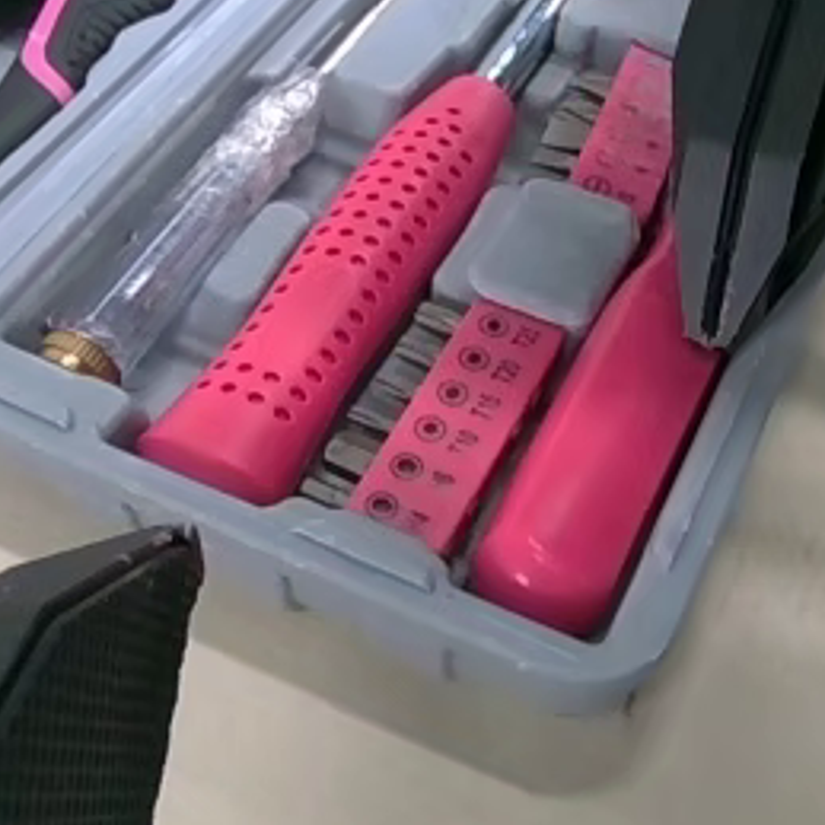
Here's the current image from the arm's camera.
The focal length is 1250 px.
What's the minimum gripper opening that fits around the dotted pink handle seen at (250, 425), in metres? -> For the dotted pink handle seen at (250, 425), the width is 0.021 metres.
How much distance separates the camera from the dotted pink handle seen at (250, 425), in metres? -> In this image, the depth of the dotted pink handle seen at (250, 425) is roughly 0.182 metres.
